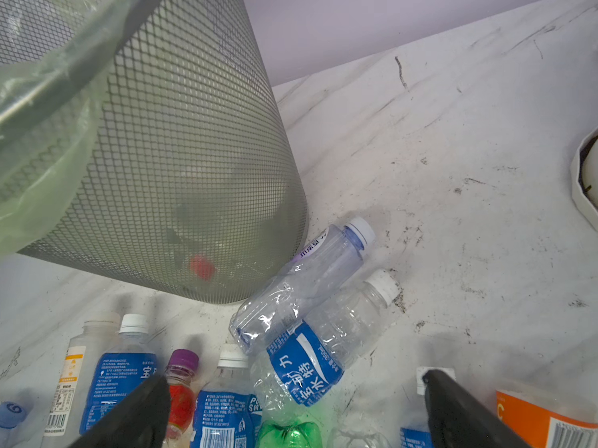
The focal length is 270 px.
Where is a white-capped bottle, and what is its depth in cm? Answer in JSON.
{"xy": [328, 261], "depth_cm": 28.3}
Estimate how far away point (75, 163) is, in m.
0.105
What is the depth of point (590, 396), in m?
0.222
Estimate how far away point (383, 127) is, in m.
0.388
